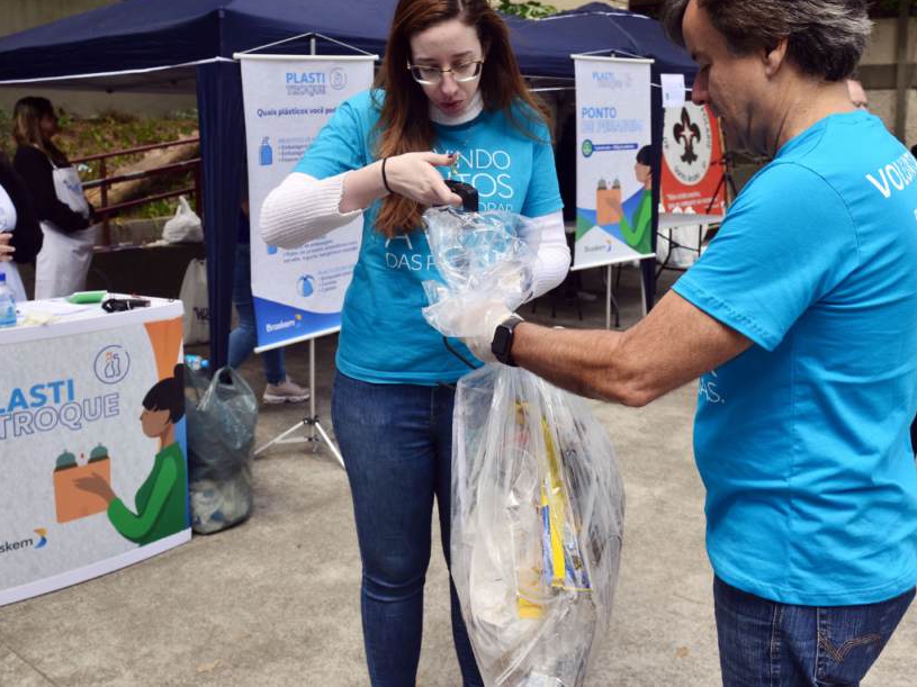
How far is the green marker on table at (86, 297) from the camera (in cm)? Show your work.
Endpoints: (65, 297), (105, 295)
Physical span ≈ 15.0 cm
Span in the image = √((105 - 65)² + (297 - 295)²) = 40 px
Focal length ≈ 850 px
Depth = focal length × physical span / span in the image = 850 × 15.0 / 40 = 318.8 cm
